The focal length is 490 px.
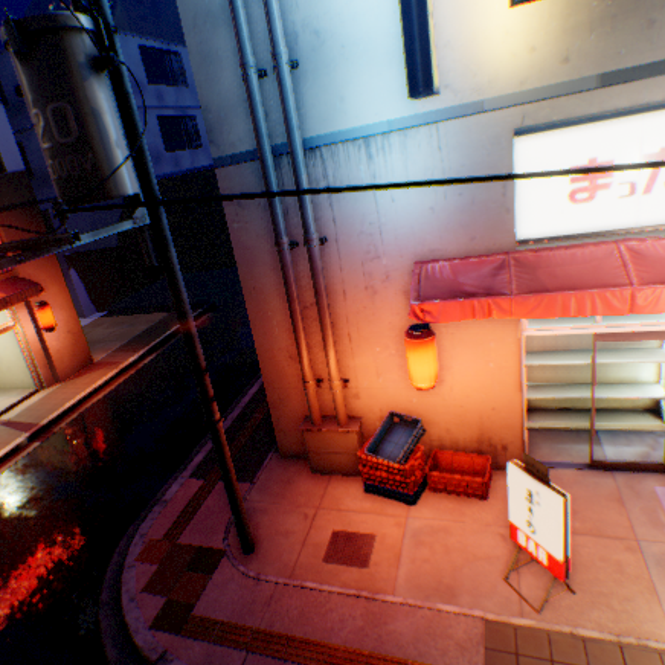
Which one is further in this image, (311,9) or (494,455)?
(494,455)

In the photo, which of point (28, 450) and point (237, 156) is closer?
point (237, 156)

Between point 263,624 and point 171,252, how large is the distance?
500 centimetres

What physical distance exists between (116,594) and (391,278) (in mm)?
6585

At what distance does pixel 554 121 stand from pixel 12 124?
22190 mm

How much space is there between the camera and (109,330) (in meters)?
20.4

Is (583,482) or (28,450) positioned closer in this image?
(583,482)

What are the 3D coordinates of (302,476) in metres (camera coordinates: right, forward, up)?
(-0.61, 9.18, -2.72)

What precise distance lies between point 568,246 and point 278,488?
6118 millimetres

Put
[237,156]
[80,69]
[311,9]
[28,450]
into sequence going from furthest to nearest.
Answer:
1. [28,450]
2. [237,156]
3. [311,9]
4. [80,69]

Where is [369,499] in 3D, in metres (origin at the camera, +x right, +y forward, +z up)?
(0.58, 8.39, -2.83)

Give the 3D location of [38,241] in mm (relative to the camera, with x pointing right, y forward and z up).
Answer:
(-2530, 3922, 778)

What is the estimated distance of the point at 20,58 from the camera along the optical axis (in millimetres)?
4065

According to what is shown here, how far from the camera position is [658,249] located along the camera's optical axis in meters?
6.60

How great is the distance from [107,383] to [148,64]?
1669 cm

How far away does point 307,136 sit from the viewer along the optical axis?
24.0 ft

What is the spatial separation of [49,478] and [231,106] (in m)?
9.07

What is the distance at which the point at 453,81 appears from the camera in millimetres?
6625

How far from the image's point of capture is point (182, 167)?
941 inches

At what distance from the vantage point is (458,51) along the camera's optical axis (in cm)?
648

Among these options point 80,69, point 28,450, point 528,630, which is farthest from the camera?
point 28,450

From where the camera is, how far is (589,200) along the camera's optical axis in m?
7.02

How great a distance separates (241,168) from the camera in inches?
304
